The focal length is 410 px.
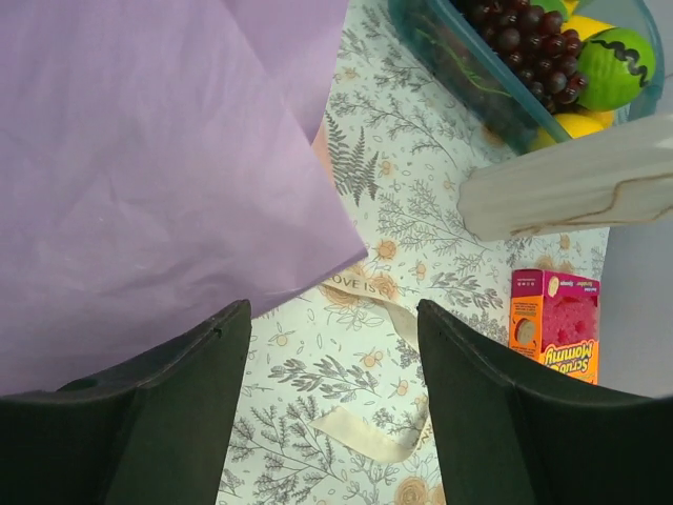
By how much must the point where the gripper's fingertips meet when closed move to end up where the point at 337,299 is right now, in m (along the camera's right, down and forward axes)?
(0.001, 0.019, 0.224)

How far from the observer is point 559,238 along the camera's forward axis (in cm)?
52.6

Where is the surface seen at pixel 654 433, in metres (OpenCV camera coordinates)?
(0.033, 0.019, 0.043)

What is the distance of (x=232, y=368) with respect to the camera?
4.96 inches

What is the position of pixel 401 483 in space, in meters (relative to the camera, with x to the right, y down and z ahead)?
(0.061, 0.216, 0.392)

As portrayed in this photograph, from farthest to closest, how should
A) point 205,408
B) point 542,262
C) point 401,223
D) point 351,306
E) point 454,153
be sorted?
point 542,262
point 454,153
point 401,223
point 351,306
point 205,408

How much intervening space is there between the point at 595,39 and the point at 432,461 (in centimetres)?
46.0

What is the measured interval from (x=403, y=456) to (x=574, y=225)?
10.24 inches

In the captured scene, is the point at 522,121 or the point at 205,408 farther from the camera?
the point at 522,121

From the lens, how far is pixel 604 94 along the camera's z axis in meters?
0.425

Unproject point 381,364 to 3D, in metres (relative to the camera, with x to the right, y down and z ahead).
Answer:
(0.042, 0.101, 0.390)

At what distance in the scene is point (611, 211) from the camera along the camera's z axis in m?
0.313

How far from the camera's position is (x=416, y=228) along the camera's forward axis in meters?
0.420

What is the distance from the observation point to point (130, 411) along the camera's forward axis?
6.5 centimetres

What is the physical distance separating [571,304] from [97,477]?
1.656ft

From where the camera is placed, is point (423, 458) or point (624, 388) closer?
point (423, 458)

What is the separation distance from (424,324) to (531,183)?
280 millimetres

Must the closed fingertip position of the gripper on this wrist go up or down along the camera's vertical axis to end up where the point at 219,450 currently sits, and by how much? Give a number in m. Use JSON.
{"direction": "down", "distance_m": 0.034}

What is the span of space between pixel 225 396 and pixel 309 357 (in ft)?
0.798

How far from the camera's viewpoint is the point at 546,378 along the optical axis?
0.079m

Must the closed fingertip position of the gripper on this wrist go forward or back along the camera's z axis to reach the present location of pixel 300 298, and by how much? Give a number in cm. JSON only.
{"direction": "forward", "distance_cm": 20.7}

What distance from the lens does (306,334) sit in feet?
1.172

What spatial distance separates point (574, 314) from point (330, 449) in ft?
1.030

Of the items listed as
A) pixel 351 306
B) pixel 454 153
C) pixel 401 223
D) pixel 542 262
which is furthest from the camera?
pixel 542 262

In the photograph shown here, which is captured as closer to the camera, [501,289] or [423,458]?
[423,458]

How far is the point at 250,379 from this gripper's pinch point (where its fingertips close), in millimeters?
212

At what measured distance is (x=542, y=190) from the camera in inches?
14.01
